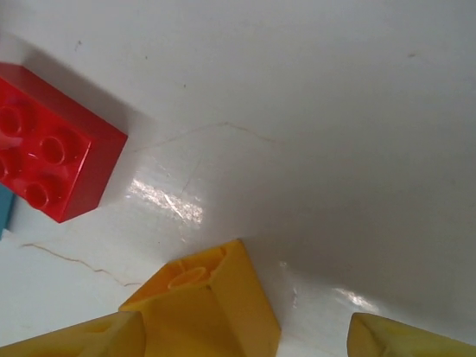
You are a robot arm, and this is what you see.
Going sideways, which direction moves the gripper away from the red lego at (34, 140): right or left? right
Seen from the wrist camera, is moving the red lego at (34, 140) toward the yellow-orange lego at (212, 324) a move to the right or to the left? right
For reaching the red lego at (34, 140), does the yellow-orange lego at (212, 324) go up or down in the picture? up
